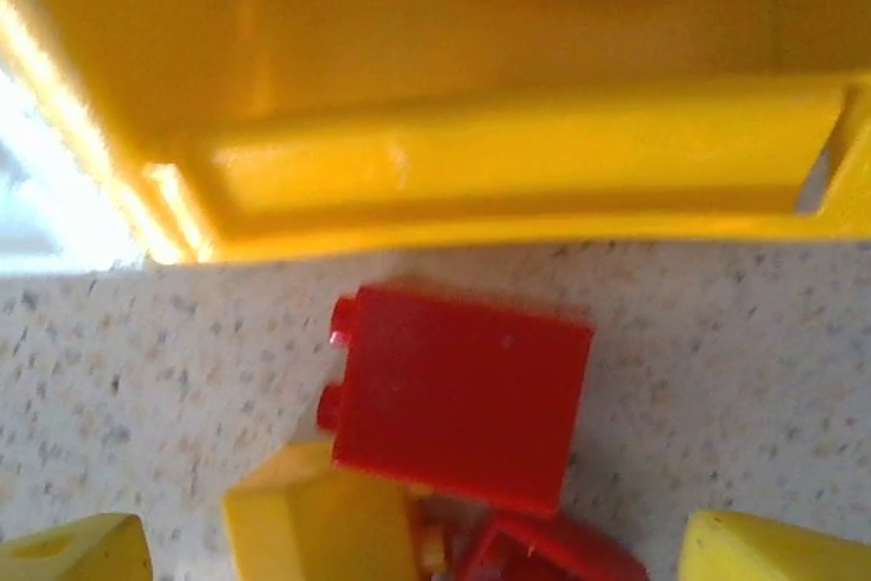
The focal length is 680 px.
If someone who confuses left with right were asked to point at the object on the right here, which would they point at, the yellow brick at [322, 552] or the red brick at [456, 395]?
the yellow brick

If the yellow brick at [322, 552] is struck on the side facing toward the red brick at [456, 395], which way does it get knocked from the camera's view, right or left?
left

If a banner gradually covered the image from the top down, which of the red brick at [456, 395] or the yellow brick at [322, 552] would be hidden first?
the red brick

